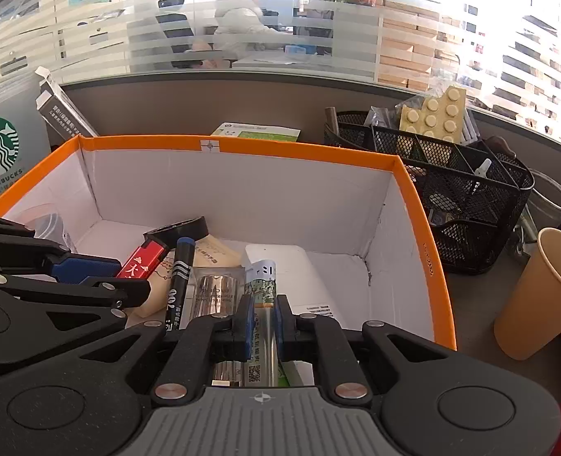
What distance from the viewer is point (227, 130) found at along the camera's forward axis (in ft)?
1.05

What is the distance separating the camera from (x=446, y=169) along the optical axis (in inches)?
8.16

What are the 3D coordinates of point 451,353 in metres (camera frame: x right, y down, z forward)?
(0.046, 0.033, 0.067)

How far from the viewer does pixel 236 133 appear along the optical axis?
315 millimetres

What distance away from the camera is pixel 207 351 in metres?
0.07

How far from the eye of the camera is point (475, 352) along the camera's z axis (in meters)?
0.20

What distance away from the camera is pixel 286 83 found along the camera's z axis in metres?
0.30

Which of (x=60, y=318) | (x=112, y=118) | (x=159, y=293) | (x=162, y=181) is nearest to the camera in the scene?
(x=60, y=318)

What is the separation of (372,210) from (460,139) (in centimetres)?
14.7

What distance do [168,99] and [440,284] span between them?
1.138 ft

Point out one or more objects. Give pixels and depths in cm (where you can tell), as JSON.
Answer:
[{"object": "orange-rimmed white box", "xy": [272, 149], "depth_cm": 22.0}, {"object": "slim green-patterned lighter", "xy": [262, 285], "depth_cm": 15.1}, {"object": "black mesh organiser", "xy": [436, 178]}, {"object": "paper cup", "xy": [547, 293]}, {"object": "dark marker", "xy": [179, 281], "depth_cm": 19.4}]

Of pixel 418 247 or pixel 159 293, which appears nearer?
pixel 418 247

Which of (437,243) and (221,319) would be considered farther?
(437,243)

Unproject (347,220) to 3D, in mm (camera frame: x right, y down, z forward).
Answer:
(55, -6, 248)

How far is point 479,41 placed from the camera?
0.732ft

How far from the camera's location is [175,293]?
0.19 metres

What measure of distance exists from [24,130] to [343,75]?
0.36 meters

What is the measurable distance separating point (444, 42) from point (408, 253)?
23.7 centimetres
